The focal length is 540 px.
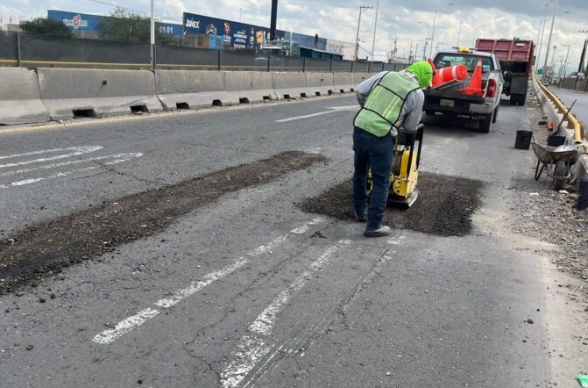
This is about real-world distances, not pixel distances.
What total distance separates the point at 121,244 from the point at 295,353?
2.17 meters

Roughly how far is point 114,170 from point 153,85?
7219mm

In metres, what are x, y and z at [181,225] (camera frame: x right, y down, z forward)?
(-1.11, 0.31, 5.34)

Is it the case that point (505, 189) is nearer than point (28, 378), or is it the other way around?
point (28, 378)

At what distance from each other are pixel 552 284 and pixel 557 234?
64.6 inches

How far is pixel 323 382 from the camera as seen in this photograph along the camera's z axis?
2962mm

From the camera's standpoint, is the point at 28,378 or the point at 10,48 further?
the point at 10,48

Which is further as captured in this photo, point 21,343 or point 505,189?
point 505,189

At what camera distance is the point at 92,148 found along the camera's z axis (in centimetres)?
837

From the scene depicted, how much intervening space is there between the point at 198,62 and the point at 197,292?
15.2m

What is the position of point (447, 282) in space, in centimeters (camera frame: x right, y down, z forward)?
(127, 73, 448)

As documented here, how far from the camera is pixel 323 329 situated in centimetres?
354

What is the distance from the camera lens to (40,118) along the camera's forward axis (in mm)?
10470

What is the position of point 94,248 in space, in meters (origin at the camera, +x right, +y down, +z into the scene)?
(-1.68, 0.46, 4.53)

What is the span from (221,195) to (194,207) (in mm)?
609

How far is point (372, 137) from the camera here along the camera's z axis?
5.51m

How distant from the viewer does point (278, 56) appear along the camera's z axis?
23714 mm

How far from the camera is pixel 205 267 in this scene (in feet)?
14.3

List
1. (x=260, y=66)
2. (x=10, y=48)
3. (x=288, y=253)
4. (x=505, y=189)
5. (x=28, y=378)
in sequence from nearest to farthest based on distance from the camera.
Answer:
(x=28, y=378), (x=288, y=253), (x=505, y=189), (x=10, y=48), (x=260, y=66)

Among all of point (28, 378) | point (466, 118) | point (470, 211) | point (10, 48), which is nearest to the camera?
point (28, 378)

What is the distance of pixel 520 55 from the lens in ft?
88.7

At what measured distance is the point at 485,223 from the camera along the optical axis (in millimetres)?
6293

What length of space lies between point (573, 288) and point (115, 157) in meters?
6.11
